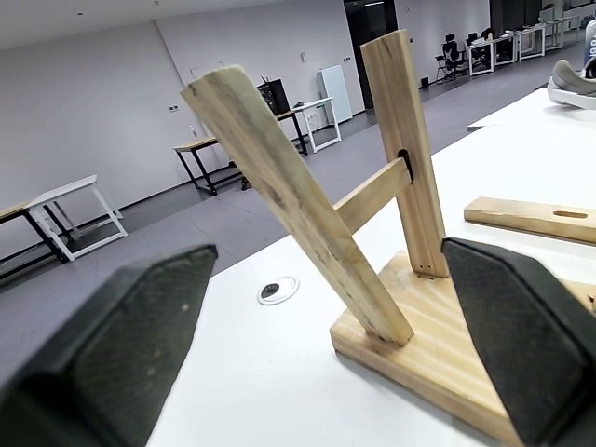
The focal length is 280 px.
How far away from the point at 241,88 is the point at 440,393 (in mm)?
217

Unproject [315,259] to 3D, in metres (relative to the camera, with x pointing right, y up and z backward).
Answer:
(0.006, -0.014, -0.195)

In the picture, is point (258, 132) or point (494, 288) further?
point (258, 132)

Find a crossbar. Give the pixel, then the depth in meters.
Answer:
[371, 193], 0.206 meters

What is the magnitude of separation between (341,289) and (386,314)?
3.7 cm

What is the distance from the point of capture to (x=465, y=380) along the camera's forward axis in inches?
7.17

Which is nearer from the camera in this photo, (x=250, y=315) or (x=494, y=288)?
(x=494, y=288)

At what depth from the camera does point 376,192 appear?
20.9cm

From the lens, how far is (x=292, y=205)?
0.535 ft

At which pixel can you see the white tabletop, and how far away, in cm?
(261, 391), 25.3 cm

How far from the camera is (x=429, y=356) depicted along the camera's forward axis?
204 millimetres

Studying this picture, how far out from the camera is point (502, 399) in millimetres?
70

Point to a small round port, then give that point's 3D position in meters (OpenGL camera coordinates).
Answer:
[277,291], at (-0.038, -0.068, -0.372)

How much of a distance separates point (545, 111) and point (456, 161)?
0.387 metres

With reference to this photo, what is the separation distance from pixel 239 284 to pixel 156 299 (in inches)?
13.98

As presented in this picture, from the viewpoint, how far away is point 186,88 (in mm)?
142

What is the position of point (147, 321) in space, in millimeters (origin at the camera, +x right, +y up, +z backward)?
(-34, -18, -61)

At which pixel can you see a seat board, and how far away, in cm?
(439, 344), 21.1 cm

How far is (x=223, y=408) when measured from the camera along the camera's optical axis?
0.249 metres

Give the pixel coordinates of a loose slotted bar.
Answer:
[531, 217]

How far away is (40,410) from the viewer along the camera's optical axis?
0.042m

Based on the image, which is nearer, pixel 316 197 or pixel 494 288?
pixel 494 288
